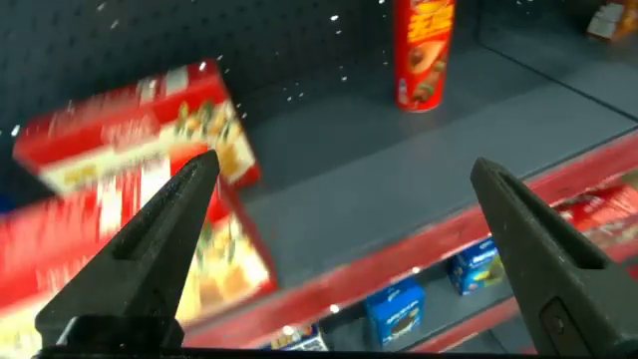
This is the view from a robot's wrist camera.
Give the pixel coordinates of any red boxes. <130, 130>
What depth would a depth sensor at the camera report for the point at <213, 265>? It's about 254 mm away.
